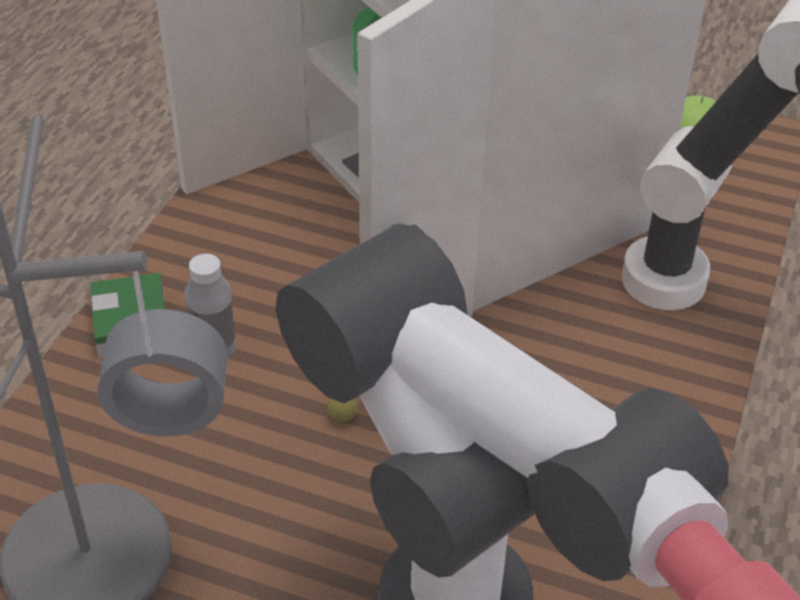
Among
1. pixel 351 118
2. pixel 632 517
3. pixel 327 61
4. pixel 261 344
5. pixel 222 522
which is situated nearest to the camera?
pixel 632 517

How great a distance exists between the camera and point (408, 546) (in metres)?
1.01

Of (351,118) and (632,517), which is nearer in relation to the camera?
(632,517)

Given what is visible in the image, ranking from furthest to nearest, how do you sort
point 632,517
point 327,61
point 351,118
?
1. point 351,118
2. point 327,61
3. point 632,517

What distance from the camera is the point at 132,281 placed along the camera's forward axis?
138.3 centimetres

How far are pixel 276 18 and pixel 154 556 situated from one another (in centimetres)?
62.7

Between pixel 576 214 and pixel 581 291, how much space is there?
0.09m

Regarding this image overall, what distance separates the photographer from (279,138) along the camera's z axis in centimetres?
156.2

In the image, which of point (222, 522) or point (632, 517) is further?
point (222, 522)

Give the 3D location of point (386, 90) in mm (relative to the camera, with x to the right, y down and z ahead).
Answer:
(-11, -171, 1055)

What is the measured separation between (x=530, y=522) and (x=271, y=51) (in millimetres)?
623

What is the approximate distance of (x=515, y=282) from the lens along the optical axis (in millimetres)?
1414

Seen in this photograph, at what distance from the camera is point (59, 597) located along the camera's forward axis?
1.12 metres

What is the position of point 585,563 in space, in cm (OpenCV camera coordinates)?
(13.7, 19.4, 95.1)

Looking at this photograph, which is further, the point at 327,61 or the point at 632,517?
the point at 327,61

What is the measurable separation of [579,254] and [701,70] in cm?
188.4

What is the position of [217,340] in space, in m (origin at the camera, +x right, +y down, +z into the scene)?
(-0.146, 0.032, 1.032)

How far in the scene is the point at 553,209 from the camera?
137.1cm

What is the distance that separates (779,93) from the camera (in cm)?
118.7

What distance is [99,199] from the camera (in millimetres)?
2793

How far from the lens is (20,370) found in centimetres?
242.9

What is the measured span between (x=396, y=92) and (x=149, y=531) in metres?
0.45

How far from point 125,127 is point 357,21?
1644 mm
